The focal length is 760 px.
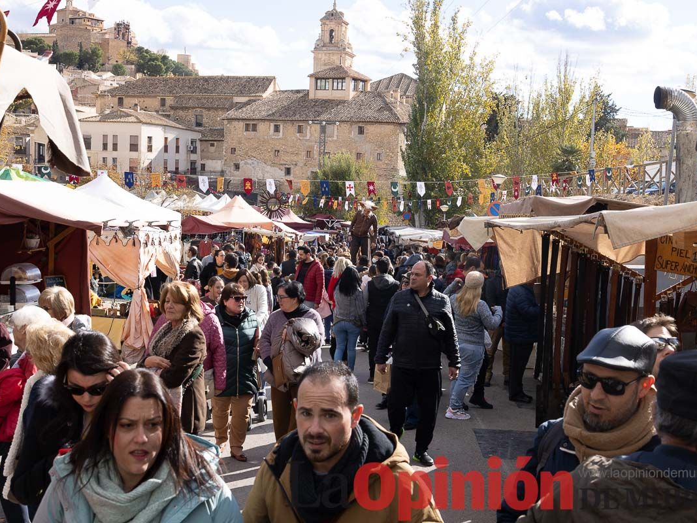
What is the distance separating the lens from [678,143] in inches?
336

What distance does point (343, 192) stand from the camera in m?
58.2

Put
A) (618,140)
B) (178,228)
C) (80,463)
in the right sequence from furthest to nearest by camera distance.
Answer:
(618,140) > (178,228) > (80,463)

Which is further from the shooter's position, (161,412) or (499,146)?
(499,146)

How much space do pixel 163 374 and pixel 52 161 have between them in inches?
96.3

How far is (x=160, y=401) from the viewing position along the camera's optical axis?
2.88 metres

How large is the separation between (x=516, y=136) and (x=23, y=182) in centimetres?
3949

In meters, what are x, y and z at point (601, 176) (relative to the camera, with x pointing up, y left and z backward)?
(2.81, -8.34, -25.07)

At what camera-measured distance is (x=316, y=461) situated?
2.86 metres

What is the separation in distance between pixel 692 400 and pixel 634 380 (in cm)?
88

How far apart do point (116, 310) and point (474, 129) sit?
36.9 meters

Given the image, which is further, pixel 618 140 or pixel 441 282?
pixel 618 140

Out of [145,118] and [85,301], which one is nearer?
[85,301]

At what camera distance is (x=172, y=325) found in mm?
5816

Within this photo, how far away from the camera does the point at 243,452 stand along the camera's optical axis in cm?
744

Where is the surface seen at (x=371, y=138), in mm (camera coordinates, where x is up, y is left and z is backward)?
(11182, -2089, -69735)

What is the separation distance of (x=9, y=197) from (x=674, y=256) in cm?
627

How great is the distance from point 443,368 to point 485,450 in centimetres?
471

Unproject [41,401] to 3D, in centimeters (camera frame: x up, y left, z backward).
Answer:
(-66, 144, -358)

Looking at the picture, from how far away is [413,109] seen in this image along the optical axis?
44720 millimetres

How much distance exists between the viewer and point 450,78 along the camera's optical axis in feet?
145

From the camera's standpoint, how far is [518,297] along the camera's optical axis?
9.83 metres

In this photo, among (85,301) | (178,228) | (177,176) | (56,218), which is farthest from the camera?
(177,176)
